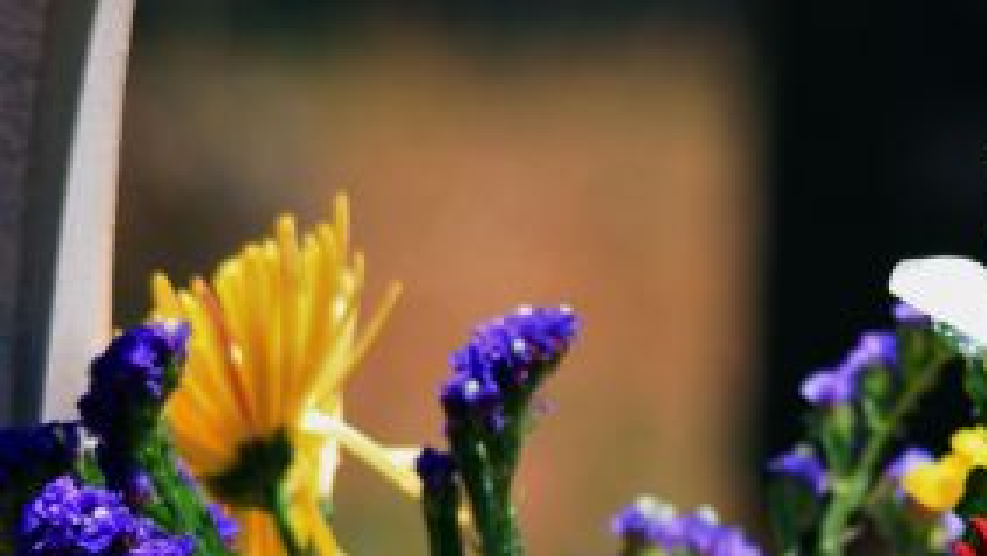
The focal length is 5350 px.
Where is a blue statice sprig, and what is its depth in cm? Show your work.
Pixel: (131, 400)
Edge pixels: (113, 487), (152, 323)
Apparent size = sqrt((152 - 113)^2 + (487 - 323)^2) = 169 px
Actual size: about 3.4 cm
Depth = focal length * actual size / apparent size = 5350 * 3.4 / 169 = 107.6 cm
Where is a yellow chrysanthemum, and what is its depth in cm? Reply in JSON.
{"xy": [278, 386], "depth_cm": 116.6}
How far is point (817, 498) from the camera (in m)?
1.26
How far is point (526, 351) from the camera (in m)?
1.11
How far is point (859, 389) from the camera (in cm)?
125.5
